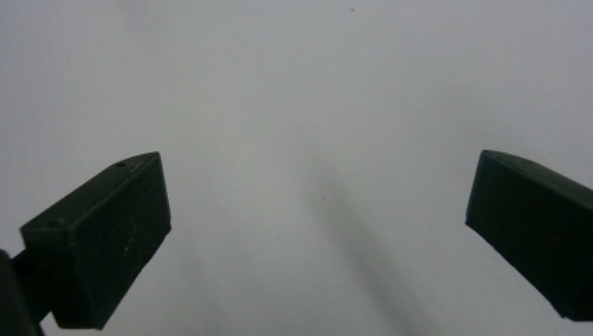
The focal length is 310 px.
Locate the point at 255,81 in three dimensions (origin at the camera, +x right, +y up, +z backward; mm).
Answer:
(-28, 60, -212)

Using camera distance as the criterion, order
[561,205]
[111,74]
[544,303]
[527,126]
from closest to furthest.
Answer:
1. [561,205]
2. [544,303]
3. [527,126]
4. [111,74]

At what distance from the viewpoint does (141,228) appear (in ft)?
0.245

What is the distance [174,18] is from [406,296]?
255 mm

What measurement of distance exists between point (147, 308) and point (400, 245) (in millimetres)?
142

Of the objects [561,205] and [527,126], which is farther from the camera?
[527,126]

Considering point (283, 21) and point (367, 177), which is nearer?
point (367, 177)

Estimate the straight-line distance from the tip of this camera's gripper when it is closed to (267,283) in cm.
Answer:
8.0

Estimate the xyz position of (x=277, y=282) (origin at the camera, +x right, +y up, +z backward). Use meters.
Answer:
(-0.010, -0.062, -0.164)

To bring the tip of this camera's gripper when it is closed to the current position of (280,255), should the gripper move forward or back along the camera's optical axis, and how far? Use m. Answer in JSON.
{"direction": "forward", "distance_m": 0.056}

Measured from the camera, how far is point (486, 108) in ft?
0.628

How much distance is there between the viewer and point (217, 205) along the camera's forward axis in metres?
0.182

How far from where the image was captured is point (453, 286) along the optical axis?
15.6 cm

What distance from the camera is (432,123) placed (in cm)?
19.1

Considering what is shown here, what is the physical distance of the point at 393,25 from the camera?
0.725 feet

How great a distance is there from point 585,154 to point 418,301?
0.432 ft

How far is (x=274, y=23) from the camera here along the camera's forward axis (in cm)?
23.1

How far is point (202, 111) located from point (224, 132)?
2.4cm

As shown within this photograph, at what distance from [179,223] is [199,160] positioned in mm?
41

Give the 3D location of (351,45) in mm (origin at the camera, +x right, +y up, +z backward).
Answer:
(40, 88, -218)

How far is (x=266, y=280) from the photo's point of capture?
0.164 meters

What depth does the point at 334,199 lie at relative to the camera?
0.583 feet

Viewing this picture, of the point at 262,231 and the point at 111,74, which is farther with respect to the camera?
the point at 111,74

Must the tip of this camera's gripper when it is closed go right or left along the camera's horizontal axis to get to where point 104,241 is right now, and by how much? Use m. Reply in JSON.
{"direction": "left", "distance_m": 0.048}

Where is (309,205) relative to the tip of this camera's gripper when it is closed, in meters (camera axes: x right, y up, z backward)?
(-0.001, -0.015, -0.065)

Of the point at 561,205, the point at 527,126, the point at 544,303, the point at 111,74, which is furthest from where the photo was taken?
the point at 111,74

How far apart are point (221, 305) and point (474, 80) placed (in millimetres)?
209
